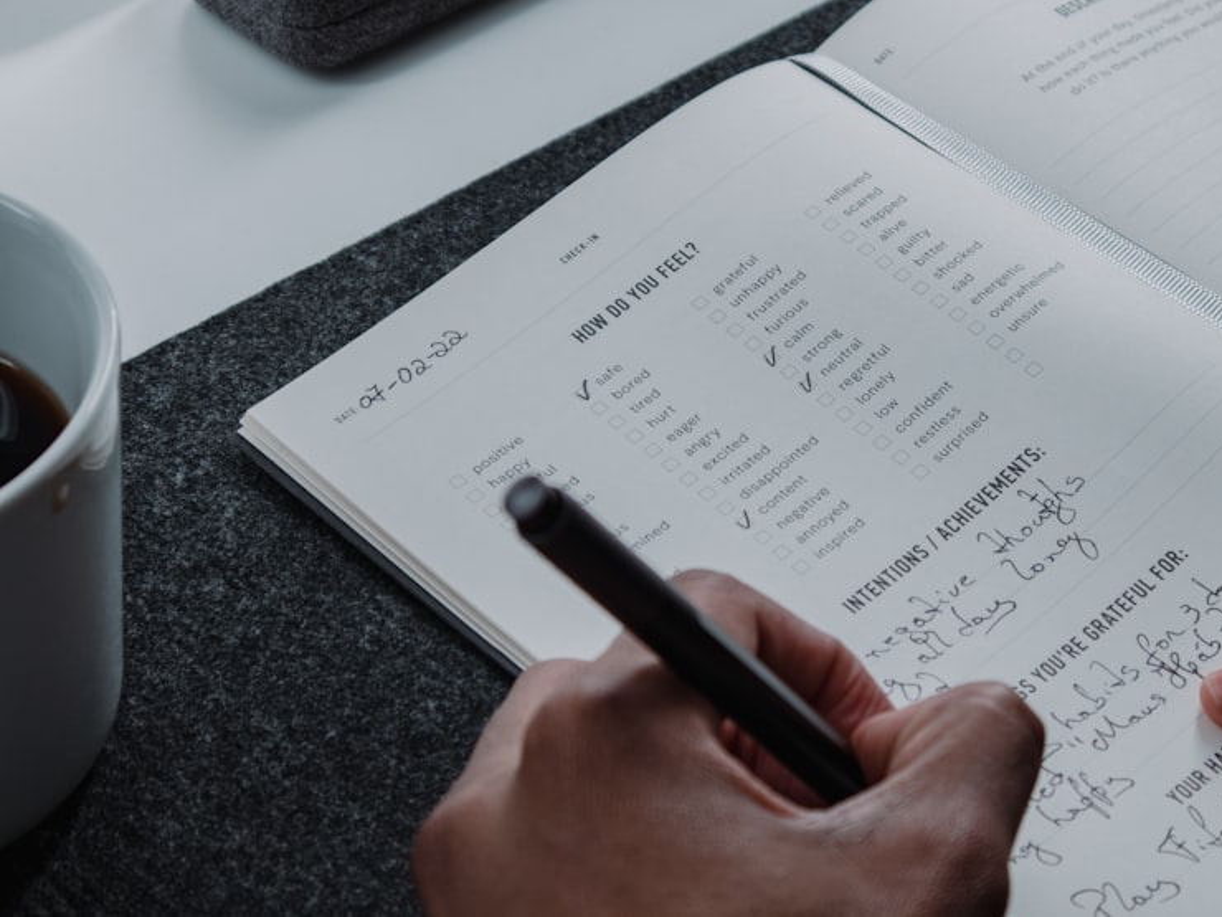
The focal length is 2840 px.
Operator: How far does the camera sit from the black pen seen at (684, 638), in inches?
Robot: 20.6in
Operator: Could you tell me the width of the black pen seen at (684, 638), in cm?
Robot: 1.1cm
